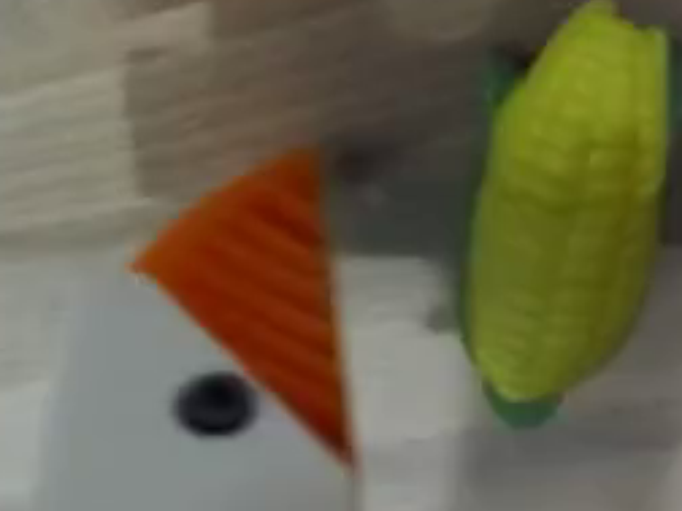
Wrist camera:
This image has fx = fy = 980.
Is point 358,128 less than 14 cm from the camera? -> Nope.
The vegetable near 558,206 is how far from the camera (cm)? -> The vegetable near 558,206 sits about 16.6 cm away.
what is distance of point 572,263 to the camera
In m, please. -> Somewhere near 0.171 m.
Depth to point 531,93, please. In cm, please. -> 16.6 cm or so.
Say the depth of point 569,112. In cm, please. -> I'd estimate 16.0 cm.
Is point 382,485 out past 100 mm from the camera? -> Yep.
